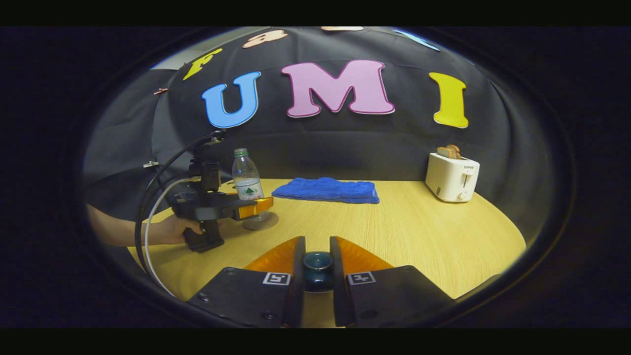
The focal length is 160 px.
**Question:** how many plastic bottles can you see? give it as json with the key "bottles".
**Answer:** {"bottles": 1}

**Question:** Could you estimate how far the folded blue towel near 327,190 is from the camera?
**Answer:** About 53.9 cm.

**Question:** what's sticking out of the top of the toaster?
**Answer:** there's something brown that looks like bread in the top of the toaster.

**Question:** Camera distance of the white toaster near 451,177?
**Answer:** Around 36.1 cm.

**Question:** For this image, determine the depth of pixel 311,104.
**Answer:** About 51.8 cm from the camera.

**Question:** what depth is the spot near 317,266 at
**Answer:** About 9.6 cm from the camera.

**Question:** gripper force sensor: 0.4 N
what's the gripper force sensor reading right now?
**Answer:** 0.4 N

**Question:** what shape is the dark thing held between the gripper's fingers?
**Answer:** it looks round from here.

